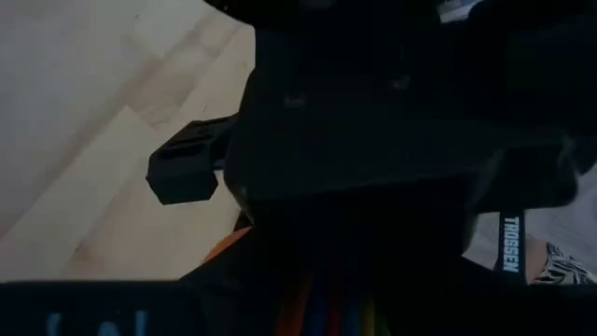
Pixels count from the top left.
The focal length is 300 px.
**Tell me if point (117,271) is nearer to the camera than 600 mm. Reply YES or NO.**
YES

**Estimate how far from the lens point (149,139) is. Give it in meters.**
0.336 m

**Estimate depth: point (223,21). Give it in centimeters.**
47.6 cm

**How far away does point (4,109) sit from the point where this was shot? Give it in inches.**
9.2 in

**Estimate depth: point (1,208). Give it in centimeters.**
22.5 cm

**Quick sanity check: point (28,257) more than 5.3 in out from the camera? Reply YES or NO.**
YES

